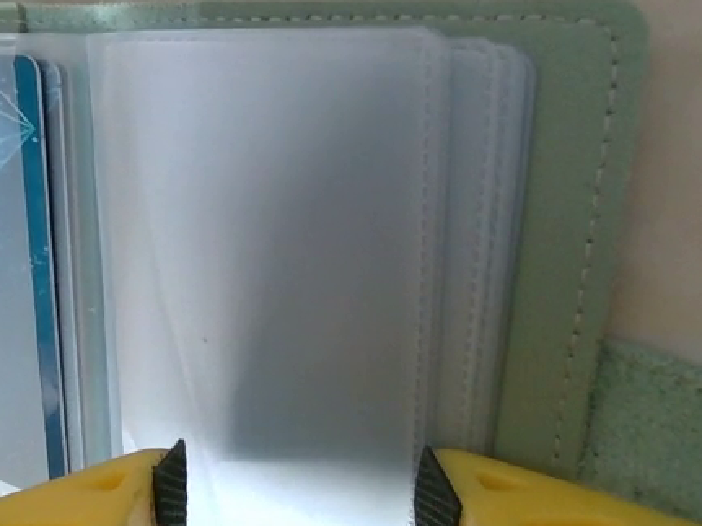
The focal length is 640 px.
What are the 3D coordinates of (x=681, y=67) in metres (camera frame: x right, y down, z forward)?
(0.038, -0.022, 0.075)

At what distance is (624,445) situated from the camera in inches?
3.50

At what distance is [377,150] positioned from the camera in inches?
3.24

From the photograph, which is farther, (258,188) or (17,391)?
(17,391)

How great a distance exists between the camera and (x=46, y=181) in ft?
0.344

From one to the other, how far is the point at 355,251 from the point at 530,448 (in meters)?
0.037

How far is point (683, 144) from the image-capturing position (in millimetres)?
77

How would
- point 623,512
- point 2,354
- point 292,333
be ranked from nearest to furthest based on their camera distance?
point 623,512
point 292,333
point 2,354

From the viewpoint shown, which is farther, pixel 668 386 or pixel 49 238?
pixel 49 238

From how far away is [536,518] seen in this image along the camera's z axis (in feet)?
0.237

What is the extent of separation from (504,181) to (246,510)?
0.068 m

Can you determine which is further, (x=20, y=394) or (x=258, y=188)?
(x=20, y=394)

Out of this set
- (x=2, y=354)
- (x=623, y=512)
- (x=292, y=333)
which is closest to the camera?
(x=623, y=512)

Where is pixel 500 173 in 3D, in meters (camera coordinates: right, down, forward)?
(0.019, -0.011, 0.082)

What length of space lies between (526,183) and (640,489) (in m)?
0.044

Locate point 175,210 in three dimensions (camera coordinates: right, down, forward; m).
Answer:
(-0.027, -0.008, 0.097)

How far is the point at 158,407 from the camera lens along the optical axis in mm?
109

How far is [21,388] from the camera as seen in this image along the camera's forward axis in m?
0.120

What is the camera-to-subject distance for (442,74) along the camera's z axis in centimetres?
7.9

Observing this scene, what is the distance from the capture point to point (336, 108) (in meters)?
0.083

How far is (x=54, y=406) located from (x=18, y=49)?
2.55 inches

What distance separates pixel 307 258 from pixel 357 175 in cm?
1.4

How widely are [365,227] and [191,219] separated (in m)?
0.028
